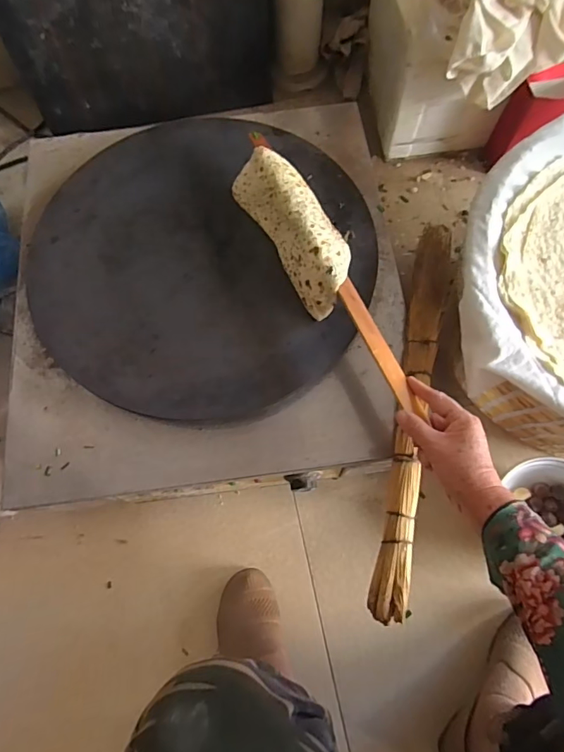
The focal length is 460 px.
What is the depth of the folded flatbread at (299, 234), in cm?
64.5
